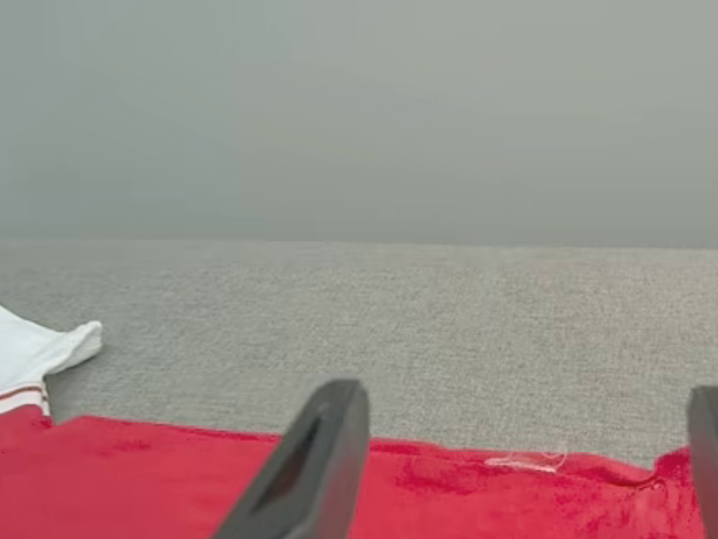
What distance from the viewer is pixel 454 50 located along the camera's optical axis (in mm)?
628

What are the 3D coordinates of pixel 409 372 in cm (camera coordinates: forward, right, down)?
(35.5, 2.2, 4.6)

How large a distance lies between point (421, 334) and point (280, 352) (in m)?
0.066

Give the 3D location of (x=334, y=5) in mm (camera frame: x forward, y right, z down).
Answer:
(641, -17, -200)

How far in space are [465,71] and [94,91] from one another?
0.341 meters

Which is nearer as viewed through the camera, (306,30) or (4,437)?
(4,437)

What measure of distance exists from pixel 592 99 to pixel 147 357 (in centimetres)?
38.8

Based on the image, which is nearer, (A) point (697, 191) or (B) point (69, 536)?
(B) point (69, 536)

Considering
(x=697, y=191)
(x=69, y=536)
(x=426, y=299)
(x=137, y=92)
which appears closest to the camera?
(x=69, y=536)

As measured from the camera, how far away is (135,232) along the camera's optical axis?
851 millimetres

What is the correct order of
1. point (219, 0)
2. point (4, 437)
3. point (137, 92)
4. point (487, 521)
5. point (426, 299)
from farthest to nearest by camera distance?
point (137, 92) → point (219, 0) → point (426, 299) → point (4, 437) → point (487, 521)

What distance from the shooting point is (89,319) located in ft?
1.448

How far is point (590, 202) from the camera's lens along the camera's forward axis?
657 mm

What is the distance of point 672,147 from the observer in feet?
1.988

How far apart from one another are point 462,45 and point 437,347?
33.0cm

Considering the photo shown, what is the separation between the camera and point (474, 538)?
0.266 meters

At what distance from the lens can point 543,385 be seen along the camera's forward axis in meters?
0.332

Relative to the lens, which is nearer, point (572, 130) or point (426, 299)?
point (426, 299)

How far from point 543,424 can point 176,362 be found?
0.178 m

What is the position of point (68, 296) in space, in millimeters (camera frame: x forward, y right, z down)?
(472, -157, 17)

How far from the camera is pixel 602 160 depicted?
2.075 feet

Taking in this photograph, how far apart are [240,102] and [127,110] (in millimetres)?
114

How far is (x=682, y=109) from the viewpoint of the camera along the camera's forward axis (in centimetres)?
58.8
